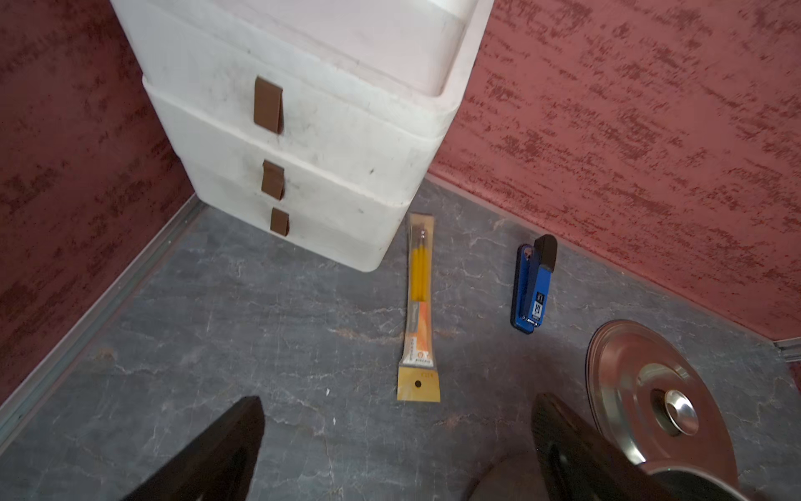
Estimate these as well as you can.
Operator: How far in front of the tool tip does the blue stapler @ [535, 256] sit along the approach axis, ignoring sideways offset?
Robot: around 34.0 cm
Operator: Does the end effector need a leftward or rightward shift to align with the blue stapler?
Robot: right
